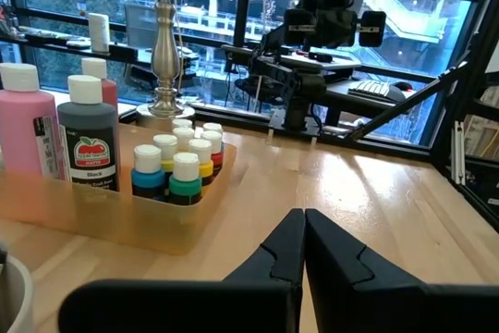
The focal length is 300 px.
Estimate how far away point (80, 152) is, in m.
0.287
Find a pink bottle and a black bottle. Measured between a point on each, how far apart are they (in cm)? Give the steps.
Pink bottle: at (18, 120), depth ≈ 28.2 cm
Black bottle: at (86, 134), depth ≈ 28.3 cm
Difference across the image ≈ 6.6 cm
Depth difference = 28.3 - 28.2 = 0.1 cm
Total distance = sqrt(difference across the image^2 + depth difference^2) = sqrt(6.6^2 + 0.1^2) = 6.6 cm
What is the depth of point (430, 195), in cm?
56.4
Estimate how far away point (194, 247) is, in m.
0.337
